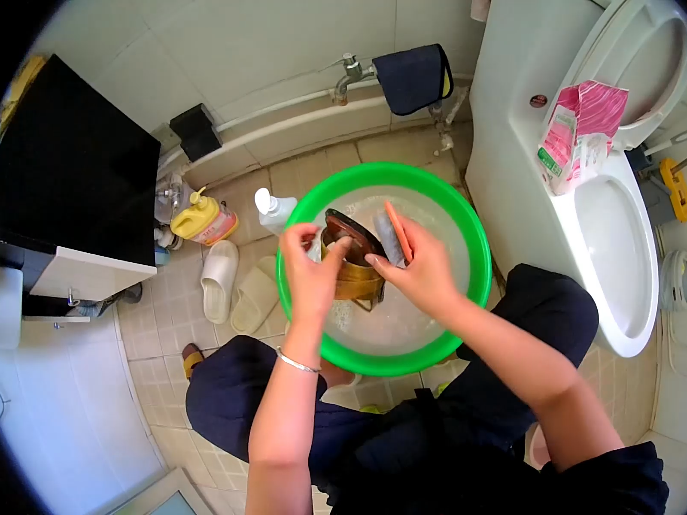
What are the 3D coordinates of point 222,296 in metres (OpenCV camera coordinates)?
(-0.378, 0.118, 0.755)

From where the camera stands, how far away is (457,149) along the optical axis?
0.721 m

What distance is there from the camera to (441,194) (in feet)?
1.431

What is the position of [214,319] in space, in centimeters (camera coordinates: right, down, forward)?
(-41.3, 19.2, 75.3)

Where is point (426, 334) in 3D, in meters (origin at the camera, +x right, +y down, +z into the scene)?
(0.172, 0.162, 0.513)

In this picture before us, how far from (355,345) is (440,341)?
0.197 metres

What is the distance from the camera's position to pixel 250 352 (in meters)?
0.405

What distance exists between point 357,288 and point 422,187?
0.222 meters

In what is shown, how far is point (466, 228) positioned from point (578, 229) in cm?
22.0

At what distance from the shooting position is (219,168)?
0.786 m

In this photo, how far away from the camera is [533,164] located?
0.351 m

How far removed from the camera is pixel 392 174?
1.436ft

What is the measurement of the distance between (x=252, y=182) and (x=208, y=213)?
0.825 feet

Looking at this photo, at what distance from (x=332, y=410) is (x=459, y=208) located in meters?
0.446

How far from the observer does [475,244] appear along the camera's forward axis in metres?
0.434

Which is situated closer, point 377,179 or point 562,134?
point 562,134

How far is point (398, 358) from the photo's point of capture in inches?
16.29

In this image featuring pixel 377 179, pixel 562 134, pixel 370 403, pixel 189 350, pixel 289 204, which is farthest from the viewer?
pixel 189 350

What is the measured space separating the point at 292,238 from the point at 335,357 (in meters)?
0.221

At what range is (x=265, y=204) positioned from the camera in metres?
0.495

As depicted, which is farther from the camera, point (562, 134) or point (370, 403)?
point (370, 403)

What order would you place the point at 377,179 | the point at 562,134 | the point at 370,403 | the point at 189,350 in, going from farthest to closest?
the point at 189,350, the point at 370,403, the point at 377,179, the point at 562,134

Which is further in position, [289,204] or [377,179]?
[289,204]
